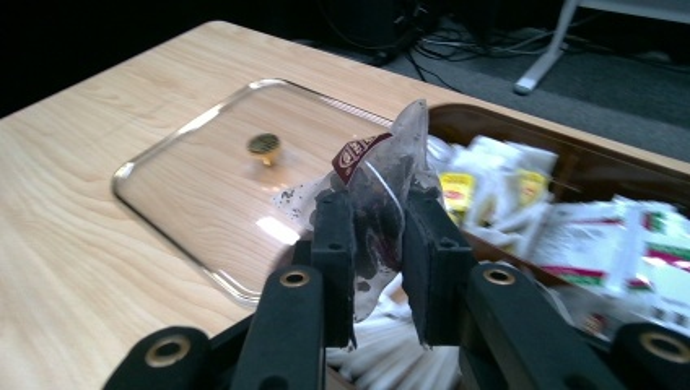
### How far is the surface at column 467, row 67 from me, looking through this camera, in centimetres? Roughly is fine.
168 cm.

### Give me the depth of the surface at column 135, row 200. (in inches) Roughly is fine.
14 in.

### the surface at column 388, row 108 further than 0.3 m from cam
Yep.

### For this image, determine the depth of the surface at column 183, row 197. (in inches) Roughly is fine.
14 in.

